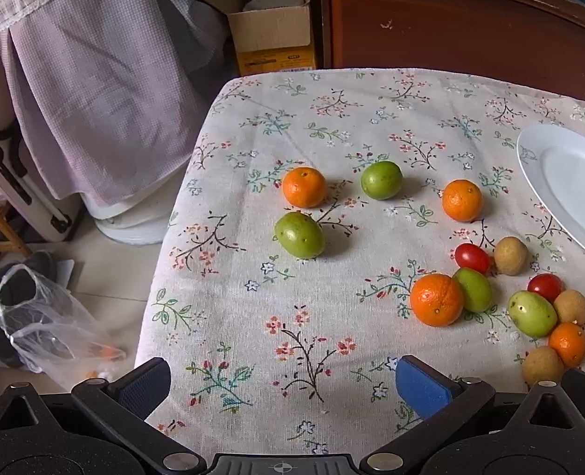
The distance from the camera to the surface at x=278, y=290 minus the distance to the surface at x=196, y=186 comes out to -65 mm.
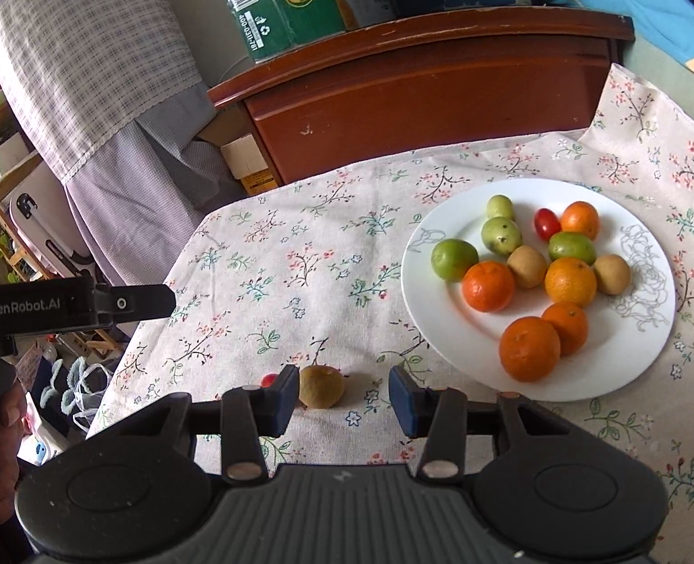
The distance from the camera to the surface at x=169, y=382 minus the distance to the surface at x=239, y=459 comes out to 194 mm.
